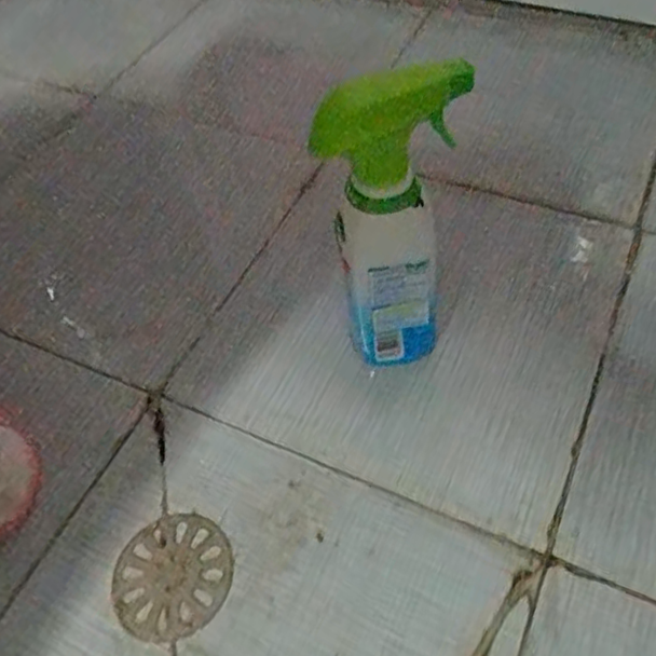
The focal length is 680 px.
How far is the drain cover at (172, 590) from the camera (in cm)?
43.7
